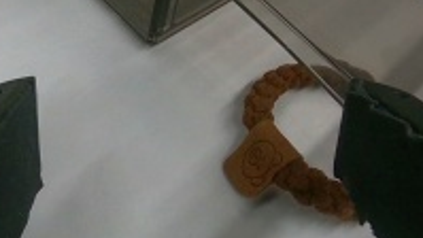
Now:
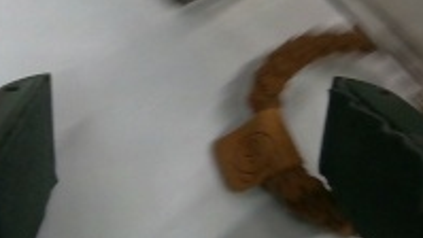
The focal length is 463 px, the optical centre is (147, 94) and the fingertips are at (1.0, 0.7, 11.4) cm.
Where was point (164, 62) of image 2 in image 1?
[140, 97]
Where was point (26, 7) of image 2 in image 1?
[8, 52]
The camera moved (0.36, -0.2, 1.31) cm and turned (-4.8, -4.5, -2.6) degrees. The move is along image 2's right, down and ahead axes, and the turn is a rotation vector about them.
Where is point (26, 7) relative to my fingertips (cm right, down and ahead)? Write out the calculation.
Match in image 1: (8, 52)
Lens distortion: small
Corrected for the turn = (8, 52) rotated by (4.8, 4.5, 2.6) degrees = (48, 8)
Shift in x = 48 - 26 = 22 px
Pixels from centre = 48 - 147 = -99 px
Depth = (focal length · move right - pixels from centre · move ahead) / shift = (463 · 0.36 - (-99) · 1.31) / 22 = (166.68 - (-129.69)) / 22 = 296.37 / 22 = 13.5 cm
Right of the camera = (x - centre x) · depth / focal length = (26 - 147) · 13.5 / 463 = -3.5 cm
Down from the camera = (y - centre y) · depth / focal length = (7 - 94) · 13.5 / 463 = -2.5 cm
Offset = (right, down, depth) - fingertips = (-3.5, -2.5, 13.5) - (1.0, 0.7, 11.4) = (-4.5, -3.2, 2.1) cm
Between the fingers? no
